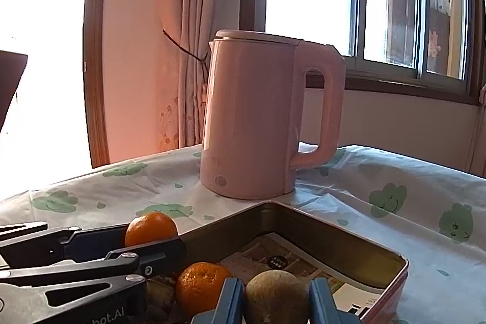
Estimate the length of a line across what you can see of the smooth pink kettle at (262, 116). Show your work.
Real size ≈ 17.4 cm
Edges: (206, 111), (340, 123)
Size in the image = √((340 − 206)² + (123 − 111)²) = 135 px
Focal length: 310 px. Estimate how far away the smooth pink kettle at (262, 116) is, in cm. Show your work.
Distance from the camera = focal length × real size ÷ size in the image = 310 × 17.4 ÷ 135 = 40.0 cm
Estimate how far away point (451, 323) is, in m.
0.211
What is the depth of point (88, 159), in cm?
98.0
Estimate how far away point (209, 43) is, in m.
0.878
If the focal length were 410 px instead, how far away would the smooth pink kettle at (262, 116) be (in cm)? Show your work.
Distance from the camera = focal length × real size ÷ size in the image = 410 × 17.4 ÷ 135 = 52.8 cm
